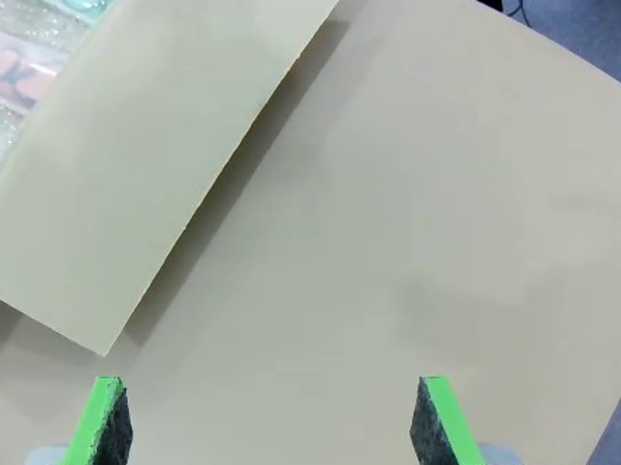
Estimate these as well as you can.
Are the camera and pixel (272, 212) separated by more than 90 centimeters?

No

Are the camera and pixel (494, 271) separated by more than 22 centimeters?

Yes

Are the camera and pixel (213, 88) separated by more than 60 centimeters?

No

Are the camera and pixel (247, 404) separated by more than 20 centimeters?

Yes

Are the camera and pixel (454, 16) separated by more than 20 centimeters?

Yes

